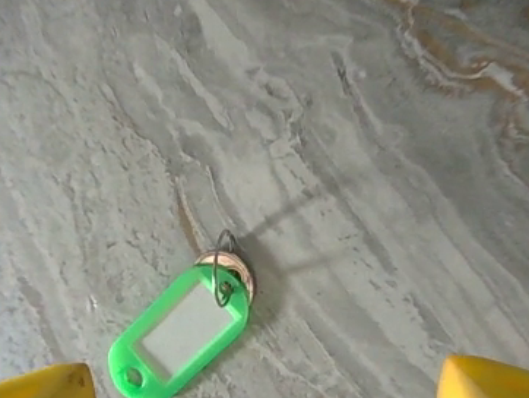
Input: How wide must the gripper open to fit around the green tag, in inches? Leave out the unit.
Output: 0.9
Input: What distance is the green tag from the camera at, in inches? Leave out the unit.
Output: 6.0
